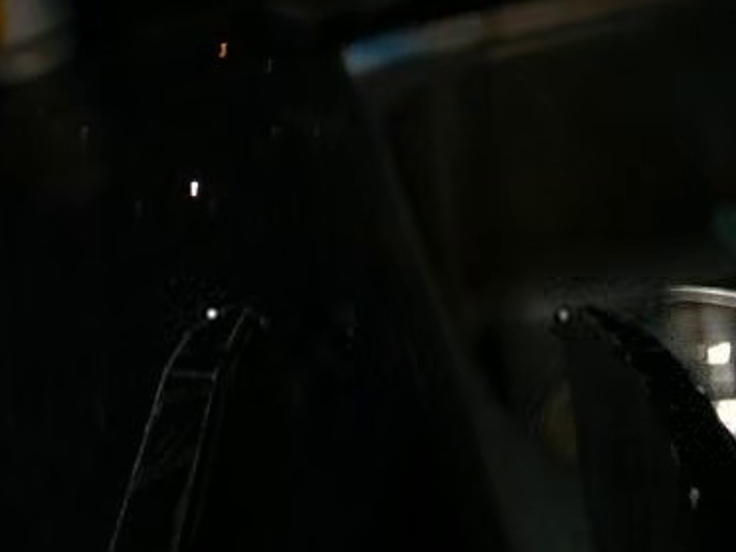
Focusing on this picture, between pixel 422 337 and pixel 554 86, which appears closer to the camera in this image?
pixel 422 337

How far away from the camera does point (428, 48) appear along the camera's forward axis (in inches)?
17.59

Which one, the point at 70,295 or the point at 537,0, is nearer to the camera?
the point at 70,295

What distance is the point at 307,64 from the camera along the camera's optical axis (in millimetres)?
392

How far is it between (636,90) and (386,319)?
32.4cm

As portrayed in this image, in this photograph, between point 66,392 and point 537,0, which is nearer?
point 66,392

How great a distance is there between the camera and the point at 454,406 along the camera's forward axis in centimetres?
19.1

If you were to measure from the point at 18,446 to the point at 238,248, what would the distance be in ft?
0.28

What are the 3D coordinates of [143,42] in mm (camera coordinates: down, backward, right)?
(-141, -480, -136)

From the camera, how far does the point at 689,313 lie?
1.077ft

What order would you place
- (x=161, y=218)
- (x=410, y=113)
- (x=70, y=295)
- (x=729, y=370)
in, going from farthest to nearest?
(x=410, y=113) > (x=729, y=370) > (x=161, y=218) > (x=70, y=295)

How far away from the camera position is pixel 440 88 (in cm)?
43.2

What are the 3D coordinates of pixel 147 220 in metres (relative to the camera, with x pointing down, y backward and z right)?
(-0.019, -0.273, -0.075)

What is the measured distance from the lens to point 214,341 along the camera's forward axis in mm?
92

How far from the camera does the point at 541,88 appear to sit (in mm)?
451

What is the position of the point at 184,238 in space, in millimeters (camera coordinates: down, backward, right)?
(-12, -256, -58)

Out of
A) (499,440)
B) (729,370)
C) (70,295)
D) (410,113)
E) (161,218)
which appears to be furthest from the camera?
(410,113)

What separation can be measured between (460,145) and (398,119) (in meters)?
0.05

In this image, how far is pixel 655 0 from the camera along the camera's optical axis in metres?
0.45

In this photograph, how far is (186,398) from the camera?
81 millimetres

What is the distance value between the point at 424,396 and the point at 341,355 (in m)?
0.02

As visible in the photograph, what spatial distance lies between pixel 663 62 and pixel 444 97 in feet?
0.44

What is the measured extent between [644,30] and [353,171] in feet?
0.85
